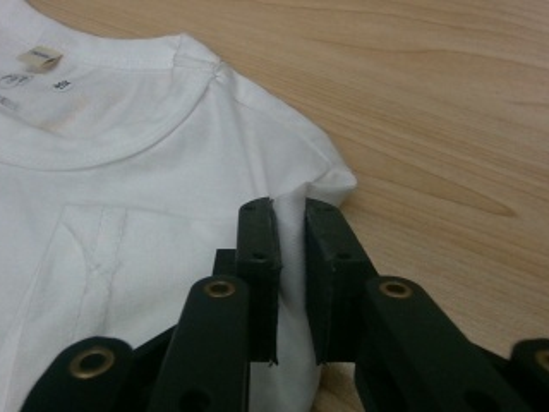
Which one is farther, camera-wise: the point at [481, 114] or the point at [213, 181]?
The point at [481, 114], by depth.
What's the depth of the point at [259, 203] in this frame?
Close to 96 millimeters.
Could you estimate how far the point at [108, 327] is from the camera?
The depth is 85 millimeters.
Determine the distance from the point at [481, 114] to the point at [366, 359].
My estimate is 108 millimeters.
